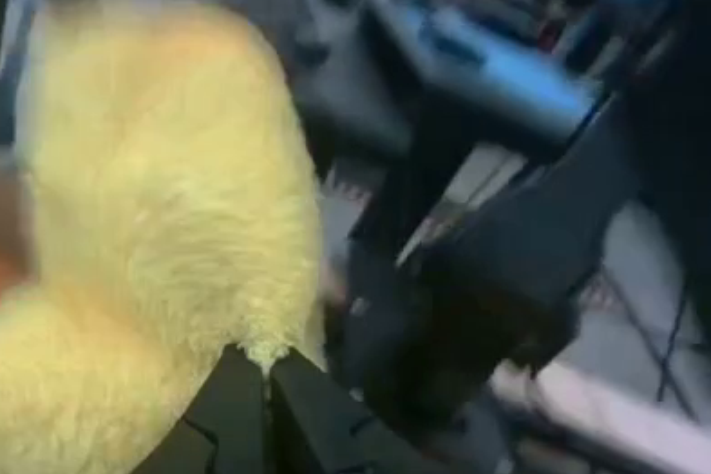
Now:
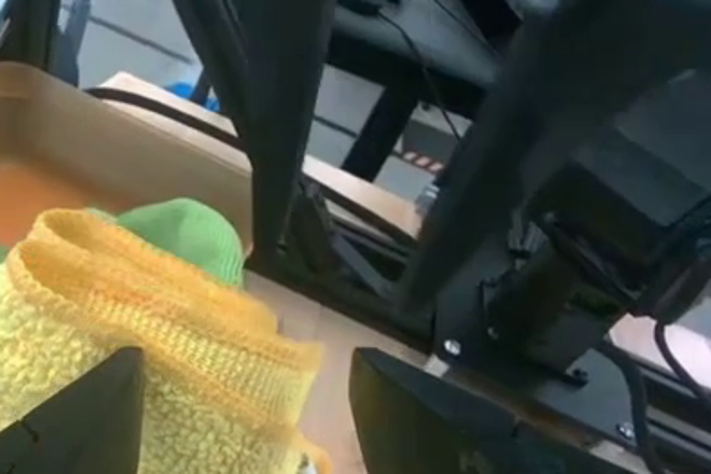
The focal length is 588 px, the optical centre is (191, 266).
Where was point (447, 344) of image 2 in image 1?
[352, 392]
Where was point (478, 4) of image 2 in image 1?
[386, 66]
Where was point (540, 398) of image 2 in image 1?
[431, 444]
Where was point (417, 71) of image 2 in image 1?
[330, 130]
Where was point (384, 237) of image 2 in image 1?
hidden
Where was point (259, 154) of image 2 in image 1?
moved
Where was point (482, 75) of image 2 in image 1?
[388, 135]
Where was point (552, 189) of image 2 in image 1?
[429, 263]
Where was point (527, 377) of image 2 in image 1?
[418, 424]
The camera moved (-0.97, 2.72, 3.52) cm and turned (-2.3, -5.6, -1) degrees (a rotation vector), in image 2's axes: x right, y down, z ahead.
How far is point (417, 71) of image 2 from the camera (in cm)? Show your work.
Same point in image 1: (330, 130)
Lens distortion: small
Without the rotation = (330, 130) rotated by (2.3, 5.6, 1) degrees = (397, 104)
Shift in y = 104 − 71 = 33 px
Pixels from centre = 104 − 266 = -162 px
Depth = (focal length × move down − pixels from centre × move ahead) ÷ shift = (588 × 2.72 − (-162) × 3.52) ÷ 33 = (1599.36 − (-570.24)) ÷ 33 = 2169.6 ÷ 33 = 65.7 cm
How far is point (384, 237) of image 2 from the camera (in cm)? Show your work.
Same point in image 1: hidden, so can't triangulate
Depth by eye ≈ 41.5 cm
